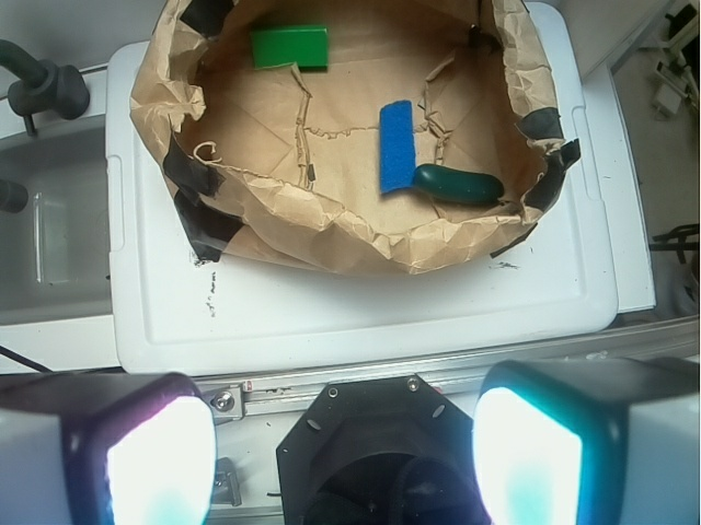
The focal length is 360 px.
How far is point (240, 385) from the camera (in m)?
0.292
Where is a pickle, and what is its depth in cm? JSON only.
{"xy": [459, 184], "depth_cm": 27.1}
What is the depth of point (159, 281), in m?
0.302
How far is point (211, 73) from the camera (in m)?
0.303
